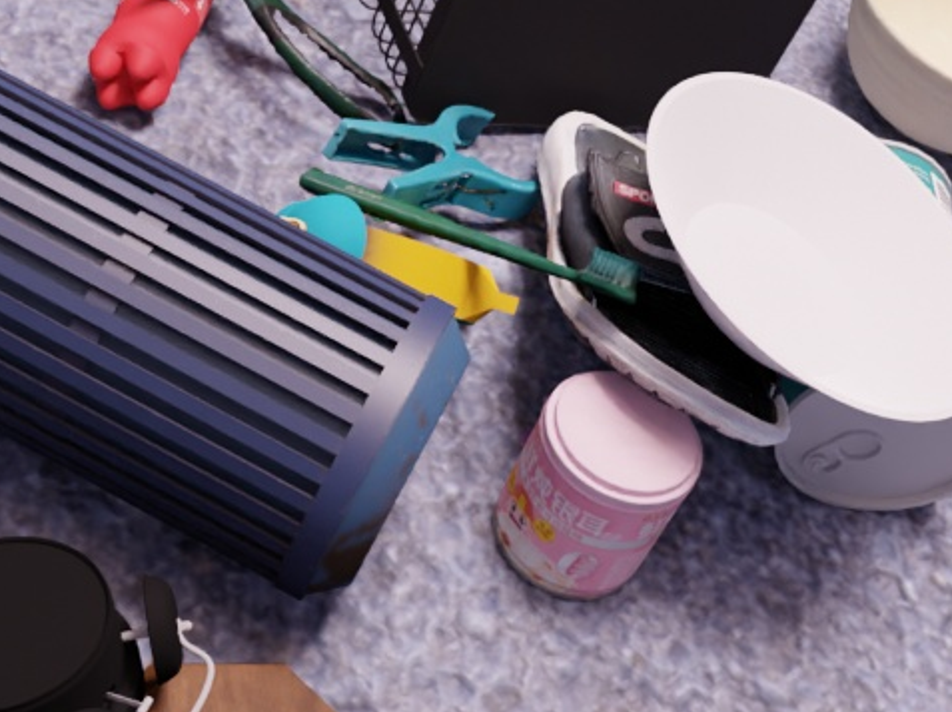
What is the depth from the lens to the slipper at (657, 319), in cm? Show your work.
Edge pixels: (566, 113), (754, 446)
Actual span across the line of sight ≈ 17.2 cm
Apparent span = √((754 − 566)² + (446 − 113)²) = 382 px
Focal length ≈ 1830 px
Distance from the camera = focal length × actual span ÷ apparent span = 1830 × 17.2 ÷ 382 = 82.4 cm
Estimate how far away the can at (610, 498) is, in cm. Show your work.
Edge pixels: (651, 395), (535, 586)
Actual span across the line of sight ≈ 9.2 cm
Apparent span = √((651 − 535)² + (586 − 395)²) = 223 px
Distance from the camera = focal length × actual span ÷ apparent span = 1830 × 9.2 ÷ 223 = 75.5 cm
